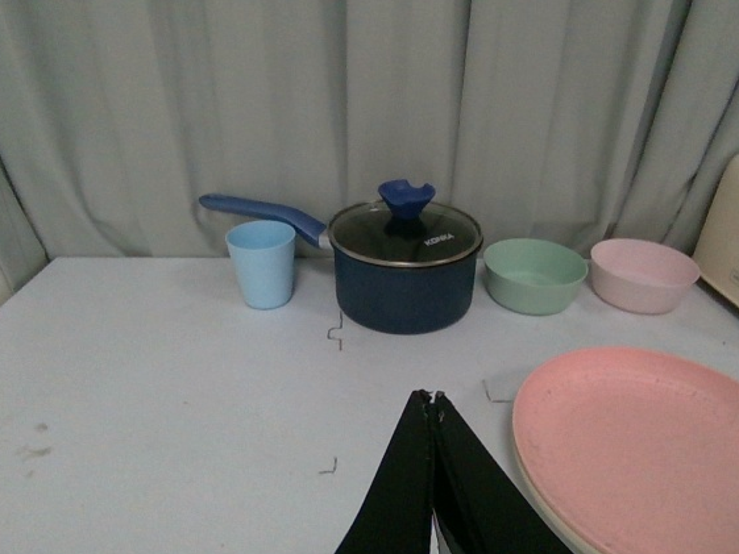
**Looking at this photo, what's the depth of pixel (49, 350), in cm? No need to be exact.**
54

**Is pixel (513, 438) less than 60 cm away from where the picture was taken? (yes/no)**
yes

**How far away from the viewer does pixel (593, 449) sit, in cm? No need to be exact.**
41

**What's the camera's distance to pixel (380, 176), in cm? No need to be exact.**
62

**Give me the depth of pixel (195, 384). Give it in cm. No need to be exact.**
49

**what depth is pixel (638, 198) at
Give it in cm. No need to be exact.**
65

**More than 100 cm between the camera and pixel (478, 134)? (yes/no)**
no

